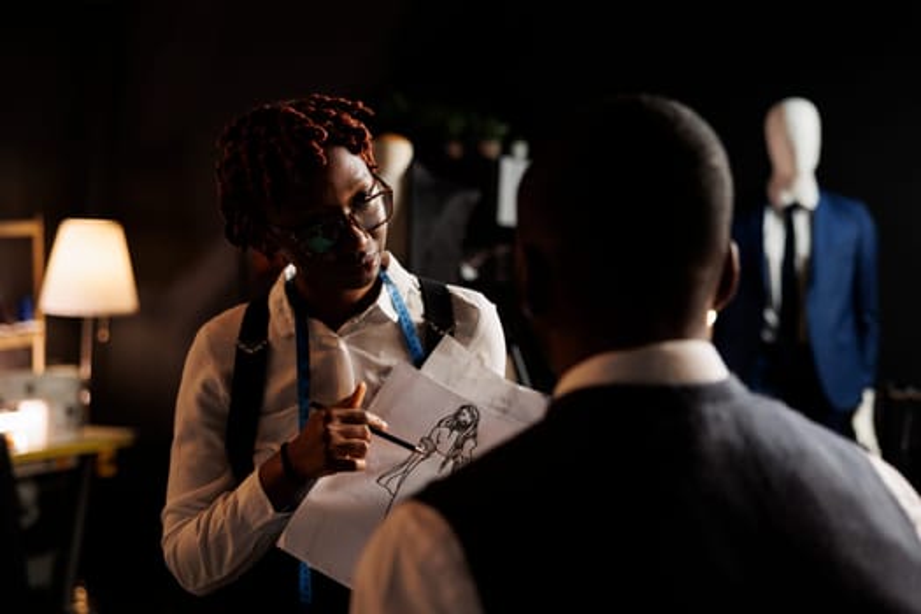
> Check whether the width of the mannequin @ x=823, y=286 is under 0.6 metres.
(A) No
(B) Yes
B
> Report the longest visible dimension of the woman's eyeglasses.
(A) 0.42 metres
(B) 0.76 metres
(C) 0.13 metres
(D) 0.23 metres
C
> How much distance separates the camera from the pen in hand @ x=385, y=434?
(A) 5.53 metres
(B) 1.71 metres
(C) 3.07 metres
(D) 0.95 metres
B
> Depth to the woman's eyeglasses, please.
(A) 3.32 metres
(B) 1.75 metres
B
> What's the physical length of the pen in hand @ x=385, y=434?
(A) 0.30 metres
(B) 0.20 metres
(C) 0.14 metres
C
